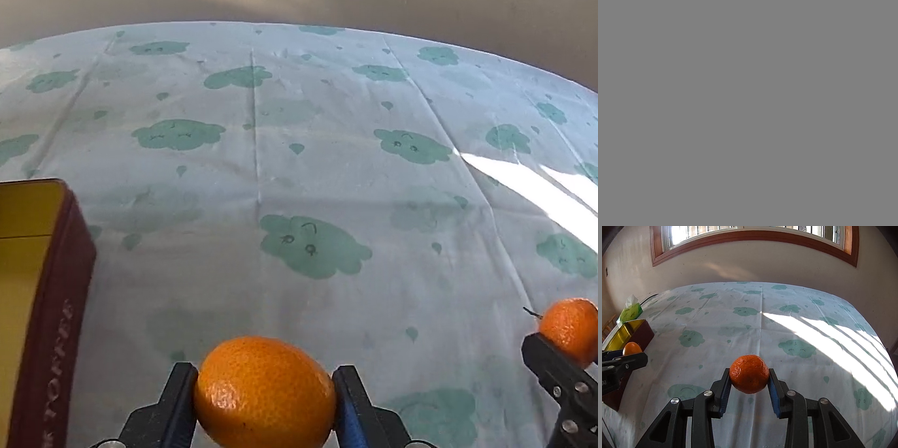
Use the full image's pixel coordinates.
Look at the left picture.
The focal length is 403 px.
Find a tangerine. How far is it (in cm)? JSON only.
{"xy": [267, 438], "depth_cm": 9.4}
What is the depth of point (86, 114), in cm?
31.2
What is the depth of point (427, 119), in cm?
32.6
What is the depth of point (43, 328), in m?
0.15
